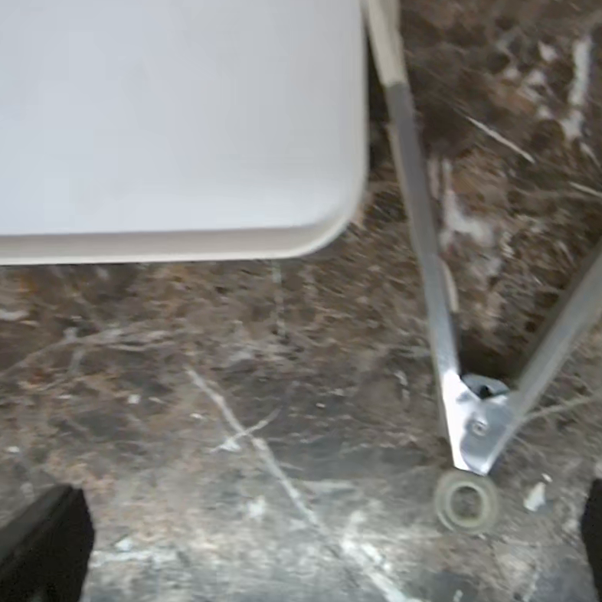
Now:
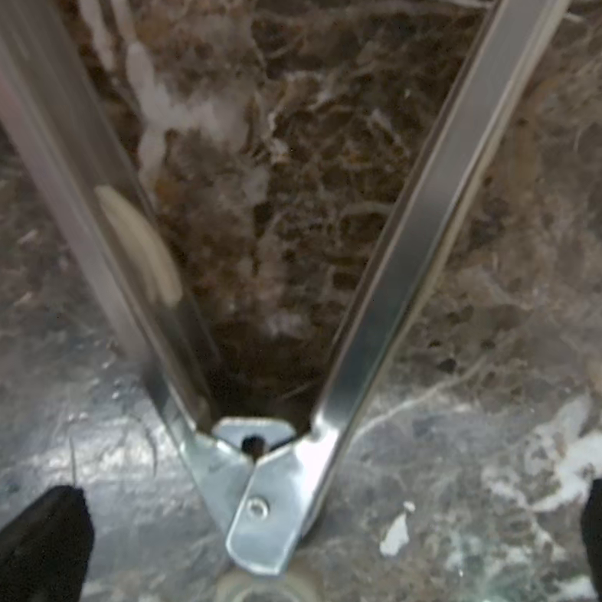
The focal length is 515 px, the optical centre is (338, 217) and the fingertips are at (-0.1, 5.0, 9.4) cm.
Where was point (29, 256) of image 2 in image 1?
[371, 278]
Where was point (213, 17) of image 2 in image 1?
[488, 184]
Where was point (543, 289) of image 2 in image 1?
out of view
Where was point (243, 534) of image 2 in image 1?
[467, 443]
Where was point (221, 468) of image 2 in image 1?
[464, 401]
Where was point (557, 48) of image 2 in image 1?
out of view
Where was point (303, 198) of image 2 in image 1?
[515, 277]
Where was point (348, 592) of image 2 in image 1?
[501, 531]
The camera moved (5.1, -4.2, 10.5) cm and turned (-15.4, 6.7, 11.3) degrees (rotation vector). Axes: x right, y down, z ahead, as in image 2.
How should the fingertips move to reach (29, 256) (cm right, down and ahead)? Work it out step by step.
In image 1: (371, 278)
Lens distortion: small
Corrected for the turn = (371, 278) rotated by (15.4, -6.7, -11.3) degrees = (308, 138)
Parallax in x = 308 - 29 = 279 px
Pixels from centre = 308 - 338 = -30 px
Depth = (focal length · move right - pixels from centre · move ahead) / parallax = (515 · 5.1 - (-30) · 10.5) / 279 = (2626.5 - (-315)) / 279 = 2941.5 / 279 = 10.5 cm
Right of the camera = (x - centre x) · depth / focal length = (29 - 338) · 10.5 / 515 = -6.3 cm
Down from the camera = (y - centre y) · depth / focal length = (256 - 217) · 10.5 / 515 = 0.8 cm
From the fingertips = (right, down, depth) - fingertips = (-6.3, 0.8, 10.5) - (-0.1, 5.0, 9.4) = (-6.2, -4.2, 1.1) cm
Would the fingertips close on that exact spot? no
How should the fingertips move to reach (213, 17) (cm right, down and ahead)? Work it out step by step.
In image 1: (488, 184)
Lens distortion: small
Corrected for the turn = (488, 184) rotated by (15.4, -6.7, -11.3) degrees = (408, 18)
Parallax in x = 408 - 213 = 195 px
Pixels from centre = 408 - 338 = 70 px
Depth = (focal length · move right - pixels from centre · move ahead) / parallax = (515 · 5.1 - 70 · 10.5) / 195 = (2626.5 - 735) / 195 = 1891.5 / 195 = 9.7 cm
Right of the camera ≈ -2.4 cm
Down from the camera ≈ -3.5 cm
From the fingertips = (right, down, depth) - fingertips = (-2.4, -3.5, 9.7) - (-0.1, 5.0, 9.4) = (-2.3, -8.5, 0.3) cm
Would the fingertips close on that exact spot? no
